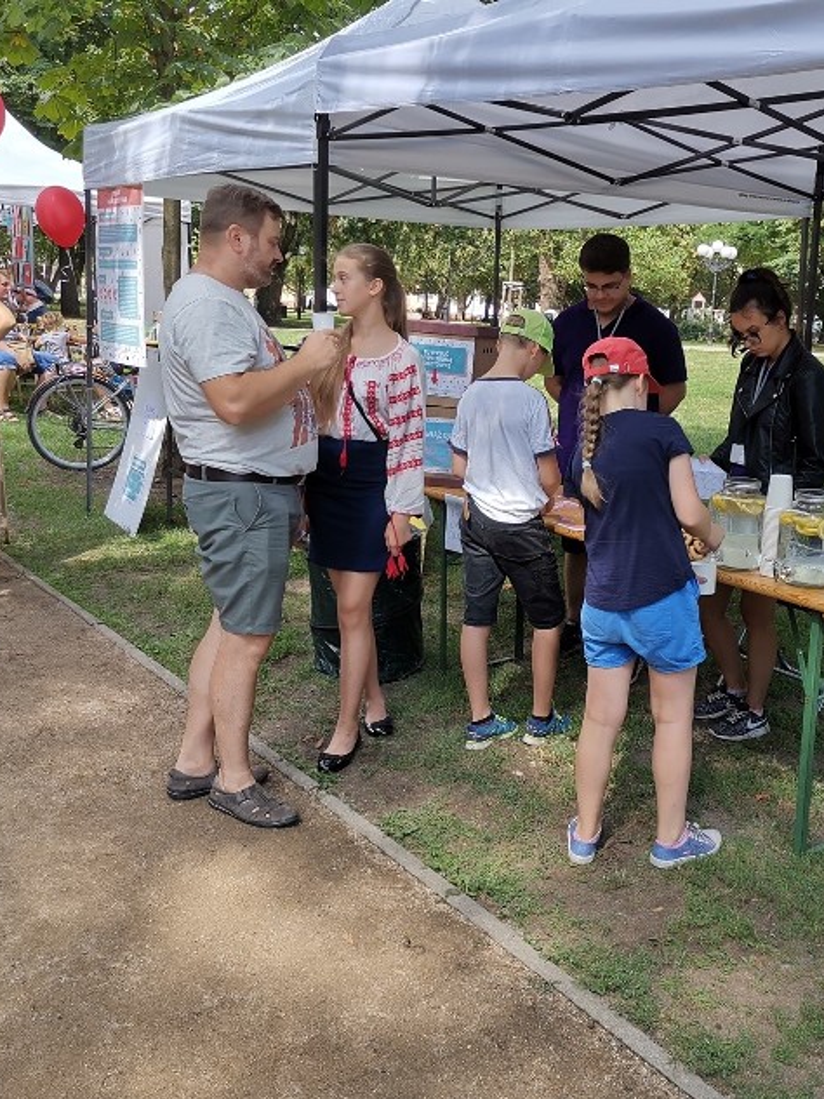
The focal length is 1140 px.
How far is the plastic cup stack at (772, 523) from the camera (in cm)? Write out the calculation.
Edge pixels: (782, 474), (768, 577)
Actual size: about 33.9 cm
Apparent size = sqrt((782 - 768)^2 + (577 - 474)^2) = 104 px
Depth = focal length * actual size / apparent size = 1140 * 33.9 / 104 = 371.6 cm
